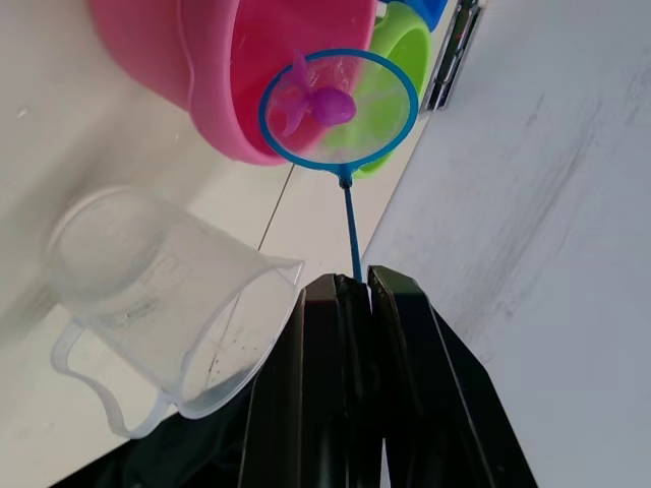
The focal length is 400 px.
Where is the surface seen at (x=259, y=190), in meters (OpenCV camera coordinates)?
(-0.057, -0.044, 0.347)

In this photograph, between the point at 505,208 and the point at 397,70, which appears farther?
the point at 505,208

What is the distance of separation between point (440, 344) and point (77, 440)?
1.056ft

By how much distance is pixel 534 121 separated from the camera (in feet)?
2.05

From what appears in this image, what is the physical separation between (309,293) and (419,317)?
0.84 inches

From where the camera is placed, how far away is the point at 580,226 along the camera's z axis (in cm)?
60.8

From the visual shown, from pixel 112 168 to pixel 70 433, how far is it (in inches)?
7.73

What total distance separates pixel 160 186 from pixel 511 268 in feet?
1.93

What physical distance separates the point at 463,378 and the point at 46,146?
197 millimetres

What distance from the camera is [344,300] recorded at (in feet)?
0.25

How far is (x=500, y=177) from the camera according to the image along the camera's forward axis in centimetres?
65.4

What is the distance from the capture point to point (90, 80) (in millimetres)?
178

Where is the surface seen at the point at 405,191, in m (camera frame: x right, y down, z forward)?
(0.146, -0.090, 0.730)

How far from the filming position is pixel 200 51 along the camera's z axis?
139 mm

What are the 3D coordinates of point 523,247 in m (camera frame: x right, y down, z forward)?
(0.323, 0.011, 0.648)

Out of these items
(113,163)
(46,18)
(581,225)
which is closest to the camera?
(46,18)

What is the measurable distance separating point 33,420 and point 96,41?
0.23 meters

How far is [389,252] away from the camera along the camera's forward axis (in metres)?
0.75

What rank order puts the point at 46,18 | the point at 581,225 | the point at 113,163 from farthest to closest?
the point at 581,225
the point at 113,163
the point at 46,18

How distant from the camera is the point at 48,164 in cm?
18.1

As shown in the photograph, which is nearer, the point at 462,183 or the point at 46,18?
the point at 46,18

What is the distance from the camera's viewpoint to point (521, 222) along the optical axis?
0.65 m
